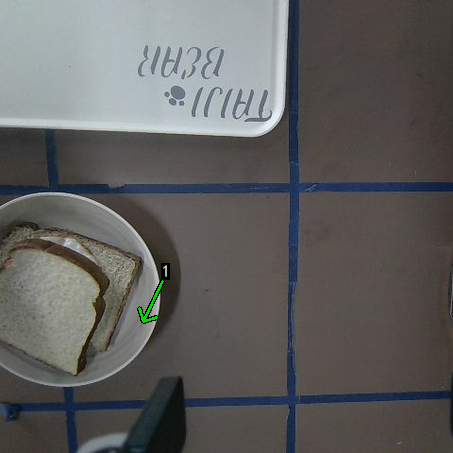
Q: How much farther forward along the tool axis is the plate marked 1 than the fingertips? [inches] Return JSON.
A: {"value_in": 11.5}
